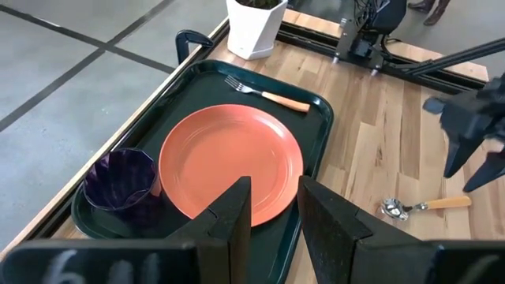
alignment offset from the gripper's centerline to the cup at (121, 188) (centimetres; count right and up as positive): (-21.6, -14.4)
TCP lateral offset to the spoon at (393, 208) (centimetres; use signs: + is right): 23.3
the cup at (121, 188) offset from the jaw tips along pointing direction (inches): 9.8
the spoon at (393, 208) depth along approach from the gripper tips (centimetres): 28.4
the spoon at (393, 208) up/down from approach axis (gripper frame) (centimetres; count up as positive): -20.3
